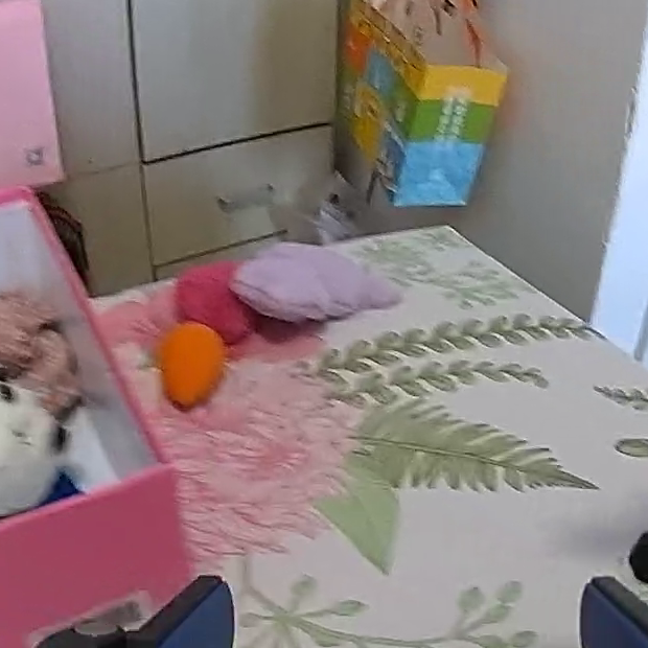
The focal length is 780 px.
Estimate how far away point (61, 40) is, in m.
0.942
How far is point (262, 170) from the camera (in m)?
1.271
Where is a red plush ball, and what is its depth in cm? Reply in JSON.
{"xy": [212, 296], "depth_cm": 48.3}
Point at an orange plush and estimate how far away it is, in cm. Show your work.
Location: (194, 361)
Endpoints: (169, 402), (208, 325)
Size in pixels = sqrt((208 - 169)**2 + (402 - 325)**2) = 86 px
Actual size ~ 5.0 cm
Distance = focal length * actual size / size in pixels = 780 * 5.0 / 86 = 45.3 cm
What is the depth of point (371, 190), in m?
1.250
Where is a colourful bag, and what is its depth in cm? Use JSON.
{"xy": [420, 99], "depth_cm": 84.5}
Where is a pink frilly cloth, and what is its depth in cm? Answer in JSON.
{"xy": [23, 328], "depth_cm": 40.7}
